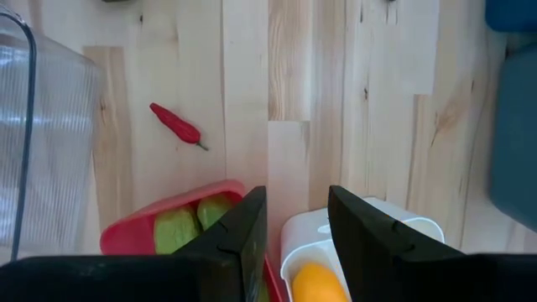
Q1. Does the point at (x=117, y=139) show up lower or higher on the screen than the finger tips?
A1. higher

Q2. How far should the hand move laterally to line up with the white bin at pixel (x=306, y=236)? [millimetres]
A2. right by 18

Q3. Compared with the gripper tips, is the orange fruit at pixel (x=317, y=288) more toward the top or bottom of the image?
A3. bottom

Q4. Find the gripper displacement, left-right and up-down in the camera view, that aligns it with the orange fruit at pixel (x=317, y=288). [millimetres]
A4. right by 32, down by 158

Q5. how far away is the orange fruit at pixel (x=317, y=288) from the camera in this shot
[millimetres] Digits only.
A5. 262

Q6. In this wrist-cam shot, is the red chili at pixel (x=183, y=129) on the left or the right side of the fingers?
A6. left

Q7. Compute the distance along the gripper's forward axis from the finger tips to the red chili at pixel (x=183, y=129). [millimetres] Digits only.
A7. 168

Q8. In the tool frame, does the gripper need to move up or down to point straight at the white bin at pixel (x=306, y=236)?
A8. down

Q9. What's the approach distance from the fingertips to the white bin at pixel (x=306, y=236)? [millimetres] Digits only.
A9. 99

